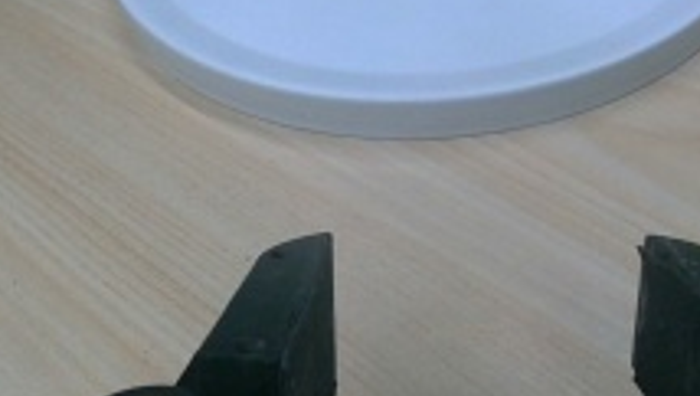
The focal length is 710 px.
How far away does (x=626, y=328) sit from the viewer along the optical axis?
0.455ft

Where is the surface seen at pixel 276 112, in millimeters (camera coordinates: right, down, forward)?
(-18, -22, 187)

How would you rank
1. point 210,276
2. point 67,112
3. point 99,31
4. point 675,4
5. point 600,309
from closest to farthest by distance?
point 600,309 → point 210,276 → point 675,4 → point 67,112 → point 99,31

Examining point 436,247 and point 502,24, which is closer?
point 436,247

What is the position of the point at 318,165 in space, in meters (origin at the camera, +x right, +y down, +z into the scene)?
(-0.007, -0.008, 0.179)

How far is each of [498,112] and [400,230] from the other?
1.55 inches

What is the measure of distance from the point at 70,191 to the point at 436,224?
9.2 cm

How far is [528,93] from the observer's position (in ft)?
0.560

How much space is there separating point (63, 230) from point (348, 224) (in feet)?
0.224

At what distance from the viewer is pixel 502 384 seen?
0.135 meters

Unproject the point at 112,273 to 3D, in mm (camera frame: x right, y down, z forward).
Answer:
(-53, 17, 167)

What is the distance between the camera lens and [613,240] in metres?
0.152

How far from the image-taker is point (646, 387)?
0.091 metres

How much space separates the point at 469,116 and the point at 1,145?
4.85 inches

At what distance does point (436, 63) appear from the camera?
0.595 ft

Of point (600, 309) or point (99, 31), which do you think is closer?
point (600, 309)

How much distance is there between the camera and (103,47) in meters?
0.221

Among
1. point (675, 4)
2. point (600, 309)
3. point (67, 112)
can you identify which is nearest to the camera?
point (600, 309)

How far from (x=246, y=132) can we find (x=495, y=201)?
68mm

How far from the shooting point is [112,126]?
7.81 inches

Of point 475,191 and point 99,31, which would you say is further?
point 99,31

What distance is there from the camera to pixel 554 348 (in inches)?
5.44

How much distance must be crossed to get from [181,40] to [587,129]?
109mm
